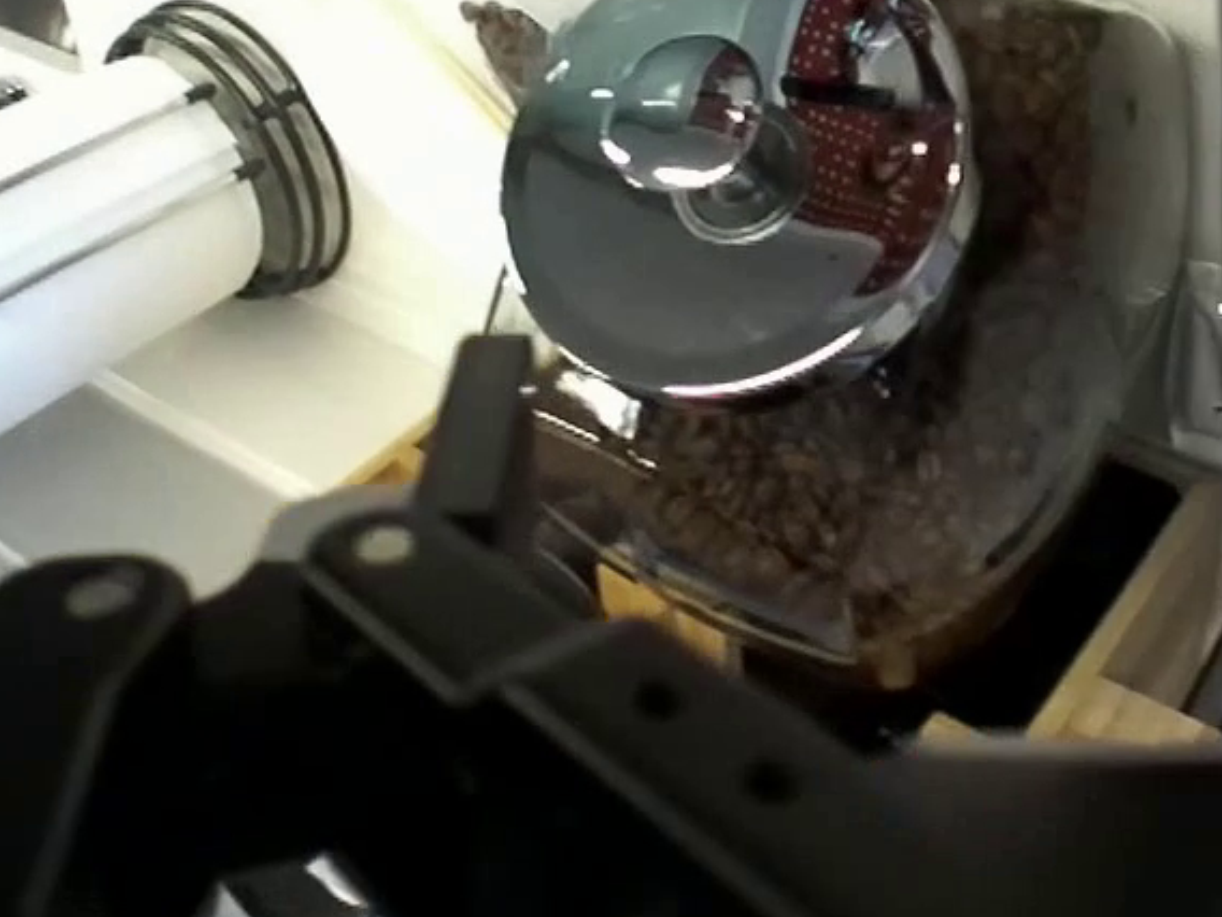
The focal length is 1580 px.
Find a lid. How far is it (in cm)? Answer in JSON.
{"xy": [734, 179], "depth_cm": 39.3}
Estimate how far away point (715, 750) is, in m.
0.09
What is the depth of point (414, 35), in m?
0.69
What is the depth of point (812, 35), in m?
0.40
